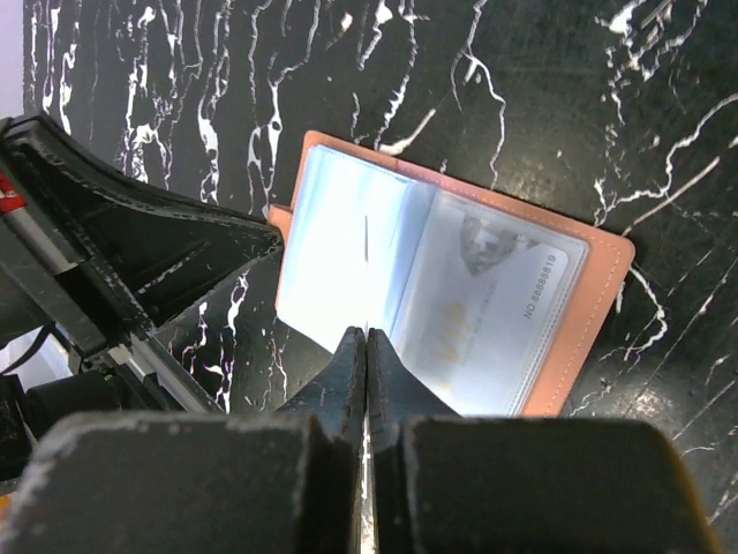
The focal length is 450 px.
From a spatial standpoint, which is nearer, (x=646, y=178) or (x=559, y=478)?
(x=559, y=478)

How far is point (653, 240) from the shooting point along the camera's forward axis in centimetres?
14.8

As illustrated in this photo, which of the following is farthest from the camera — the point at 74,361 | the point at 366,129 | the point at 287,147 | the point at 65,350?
the point at 65,350

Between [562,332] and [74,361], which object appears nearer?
[562,332]

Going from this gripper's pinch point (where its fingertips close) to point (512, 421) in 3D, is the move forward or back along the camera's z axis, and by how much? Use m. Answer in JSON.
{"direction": "back", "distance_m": 0.115}

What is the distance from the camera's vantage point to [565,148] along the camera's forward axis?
160 mm

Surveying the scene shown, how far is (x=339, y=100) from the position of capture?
0.713 feet

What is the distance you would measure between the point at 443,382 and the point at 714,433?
95 mm

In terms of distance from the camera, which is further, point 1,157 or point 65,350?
point 65,350

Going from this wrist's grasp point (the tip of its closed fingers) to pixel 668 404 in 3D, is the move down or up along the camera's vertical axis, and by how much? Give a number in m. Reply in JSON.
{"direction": "down", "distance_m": 0.022}

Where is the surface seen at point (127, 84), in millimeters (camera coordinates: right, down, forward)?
(-184, -147, 334)

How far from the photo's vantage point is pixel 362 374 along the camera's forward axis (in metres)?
0.102

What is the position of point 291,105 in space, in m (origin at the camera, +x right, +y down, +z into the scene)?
(-0.043, -0.093, 0.237)

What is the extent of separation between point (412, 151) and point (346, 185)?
0.108 feet

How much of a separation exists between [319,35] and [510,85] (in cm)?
10.4

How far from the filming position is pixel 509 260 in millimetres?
169

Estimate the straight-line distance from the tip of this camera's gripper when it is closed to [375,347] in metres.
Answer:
0.027

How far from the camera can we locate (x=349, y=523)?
0.064 meters

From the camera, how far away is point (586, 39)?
0.495 feet

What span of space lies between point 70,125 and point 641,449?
49.7 centimetres

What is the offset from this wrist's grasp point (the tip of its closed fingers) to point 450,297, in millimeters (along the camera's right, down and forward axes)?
(33, -13, 37)

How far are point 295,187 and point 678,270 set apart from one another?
17.7cm

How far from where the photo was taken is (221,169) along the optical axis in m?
0.280

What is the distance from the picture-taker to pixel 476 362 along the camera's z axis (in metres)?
0.183

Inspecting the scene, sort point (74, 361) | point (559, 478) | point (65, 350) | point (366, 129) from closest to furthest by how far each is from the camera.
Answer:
point (559, 478) < point (366, 129) < point (74, 361) < point (65, 350)

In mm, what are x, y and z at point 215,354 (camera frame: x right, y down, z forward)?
(-111, 51, 315)

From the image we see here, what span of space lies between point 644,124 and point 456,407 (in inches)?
4.98
